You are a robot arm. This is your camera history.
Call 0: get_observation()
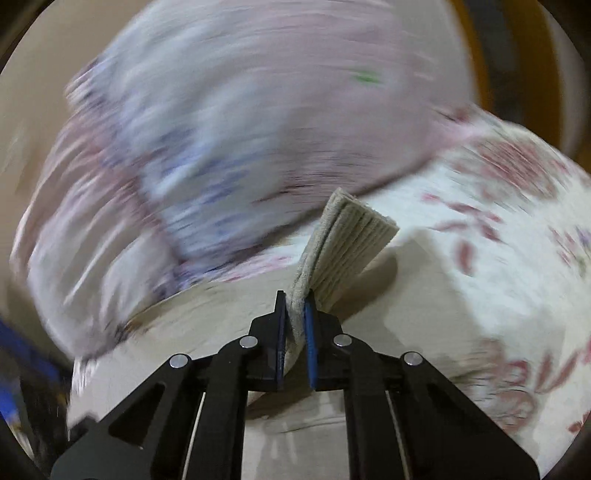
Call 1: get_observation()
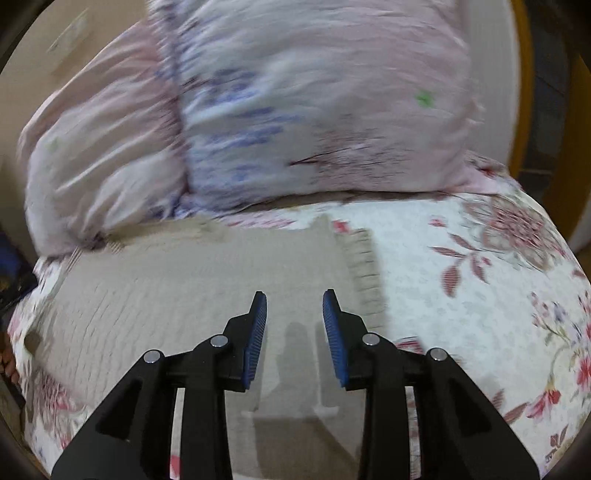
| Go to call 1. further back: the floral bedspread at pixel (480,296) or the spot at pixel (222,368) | floral bedspread at pixel (480,296) |
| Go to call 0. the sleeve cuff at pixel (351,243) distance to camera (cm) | 11.6 |
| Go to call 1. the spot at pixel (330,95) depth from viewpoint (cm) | 19.8 |
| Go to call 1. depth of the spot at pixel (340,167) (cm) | 25.2 |
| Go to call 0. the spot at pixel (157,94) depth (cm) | 17.5 |
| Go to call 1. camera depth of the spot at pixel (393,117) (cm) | 20.3 |
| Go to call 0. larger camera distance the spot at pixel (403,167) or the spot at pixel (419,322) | spot at pixel (403,167) |
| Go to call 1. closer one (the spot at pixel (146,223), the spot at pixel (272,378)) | spot at pixel (272,378) |
